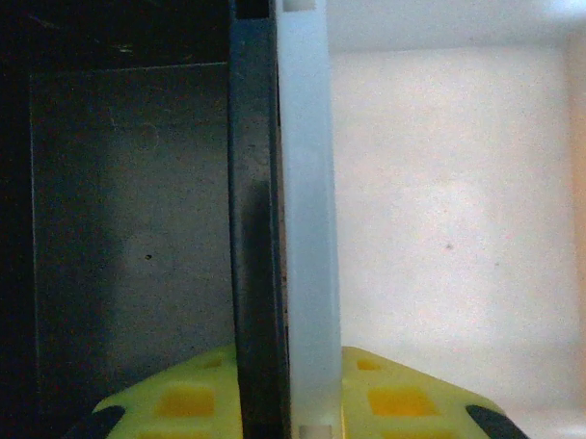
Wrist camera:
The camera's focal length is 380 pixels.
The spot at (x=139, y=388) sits 69 millimetres from the camera.
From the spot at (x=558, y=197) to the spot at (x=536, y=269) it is 29 millimetres.
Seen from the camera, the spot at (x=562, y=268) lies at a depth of 147 millimetres.
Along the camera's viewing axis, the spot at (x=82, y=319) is 153 millimetres out.
